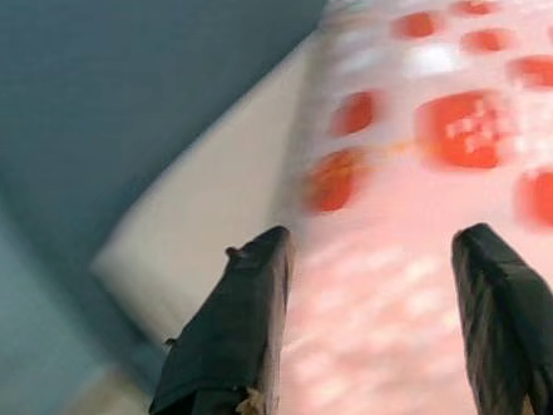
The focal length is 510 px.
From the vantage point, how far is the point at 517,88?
0.368 m

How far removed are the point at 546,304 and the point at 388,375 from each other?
189 millimetres

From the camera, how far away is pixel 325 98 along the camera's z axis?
0.442 m

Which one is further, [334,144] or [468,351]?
[334,144]

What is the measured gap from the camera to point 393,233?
11.61 inches

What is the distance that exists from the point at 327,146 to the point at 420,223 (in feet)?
0.370

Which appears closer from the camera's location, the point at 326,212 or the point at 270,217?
the point at 326,212

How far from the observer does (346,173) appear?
1.132 ft

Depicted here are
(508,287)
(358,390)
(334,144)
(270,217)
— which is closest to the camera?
(508,287)

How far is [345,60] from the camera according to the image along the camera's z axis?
1.528ft

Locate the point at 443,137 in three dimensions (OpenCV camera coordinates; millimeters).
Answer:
(117, -49, 342)

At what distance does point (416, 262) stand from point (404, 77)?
194mm

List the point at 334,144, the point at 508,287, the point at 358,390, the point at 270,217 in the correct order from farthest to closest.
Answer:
1. the point at 270,217
2. the point at 334,144
3. the point at 358,390
4. the point at 508,287

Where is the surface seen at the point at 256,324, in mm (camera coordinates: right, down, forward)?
(-3, 17, 75)

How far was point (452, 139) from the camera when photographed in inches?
13.37

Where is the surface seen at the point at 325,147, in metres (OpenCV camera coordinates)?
(0.038, -0.046, 0.383)

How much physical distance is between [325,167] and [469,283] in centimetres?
27.3

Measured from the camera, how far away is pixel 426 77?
0.400 m

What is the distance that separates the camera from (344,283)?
0.281 m

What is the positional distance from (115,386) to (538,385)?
2.829ft

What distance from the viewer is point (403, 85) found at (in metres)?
0.399

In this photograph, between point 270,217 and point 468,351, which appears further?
point 270,217

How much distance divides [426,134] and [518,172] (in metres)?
0.068
